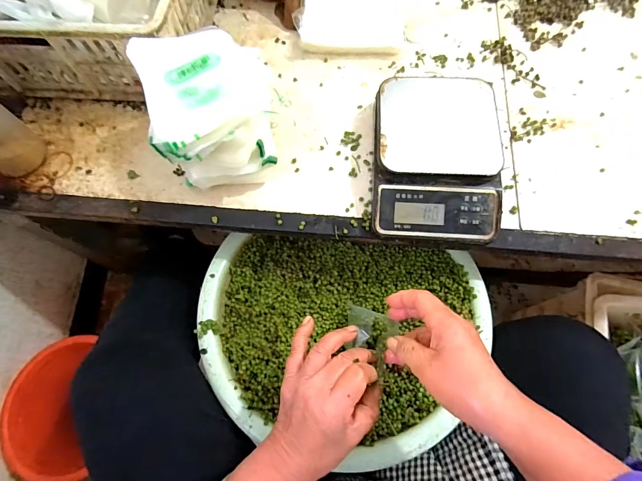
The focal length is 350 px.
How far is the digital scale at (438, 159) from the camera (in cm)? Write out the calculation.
Endpoints: (437, 76), (437, 238)
Real size: about 20.6 cm
Size in pixels = 238 - 76 = 162 px
Depth = focal length * real size / size in pixels = 350 * 20.6 / 162 = 44.5 cm
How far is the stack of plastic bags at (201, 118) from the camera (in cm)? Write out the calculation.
Endpoints: (203, 29), (203, 189)
Real size: about 19.7 cm
Size in pixels = 189 - 29 = 160 px
Depth = focal length * real size / size in pixels = 350 * 19.7 / 160 = 43.1 cm
